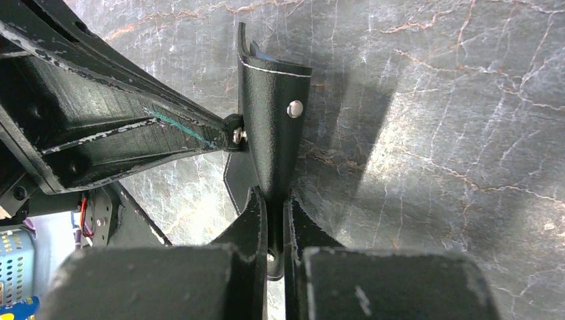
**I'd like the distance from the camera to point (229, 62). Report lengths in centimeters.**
20.0 centimeters from the camera.

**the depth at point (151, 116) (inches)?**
5.3 inches from the camera.

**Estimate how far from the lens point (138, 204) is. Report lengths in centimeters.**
It's roughly 30.0 centimeters from the lens.

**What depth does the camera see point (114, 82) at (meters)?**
0.119 meters.

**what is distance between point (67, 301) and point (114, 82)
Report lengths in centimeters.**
They're about 11.0 centimeters apart.

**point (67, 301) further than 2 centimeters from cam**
yes

